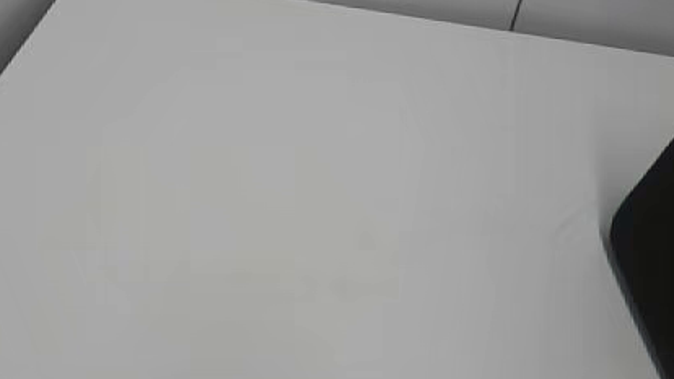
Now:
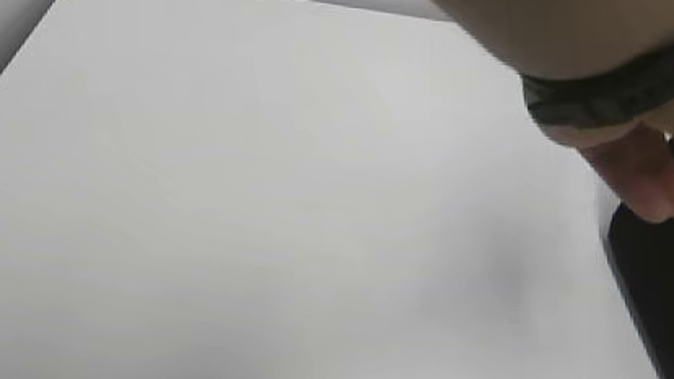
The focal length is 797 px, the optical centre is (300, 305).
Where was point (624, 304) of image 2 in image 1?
[625, 306]
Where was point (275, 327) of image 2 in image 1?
[276, 328]
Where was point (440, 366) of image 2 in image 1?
[441, 367]
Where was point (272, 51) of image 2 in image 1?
[273, 51]
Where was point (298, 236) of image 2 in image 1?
[299, 237]
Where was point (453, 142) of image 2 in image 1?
[454, 143]
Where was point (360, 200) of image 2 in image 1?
[361, 201]
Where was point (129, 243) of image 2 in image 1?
[129, 243]
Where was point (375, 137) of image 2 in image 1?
[376, 138]
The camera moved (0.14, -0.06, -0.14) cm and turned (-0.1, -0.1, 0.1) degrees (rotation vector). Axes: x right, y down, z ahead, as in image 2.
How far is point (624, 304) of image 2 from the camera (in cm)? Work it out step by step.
Match in image 1: (625, 306)
Lens distortion: small
Corrected for the turn = (625, 306) rotated by (0.1, 0.1, -0.1) degrees = (627, 304)
Shift in x = 627 - 624 = 3 px, too small to triangulate
Estimated depth ≈ 48.4 cm
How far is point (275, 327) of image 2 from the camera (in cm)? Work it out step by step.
Match in image 1: (276, 328)
Lens distortion: small
Corrected for the turn = (276, 328) rotated by (0.1, 0.1, -0.1) degrees = (277, 327)
Shift in x = 277 - 275 = 2 px, too small to triangulate
Estimated depth ≈ 44.3 cm
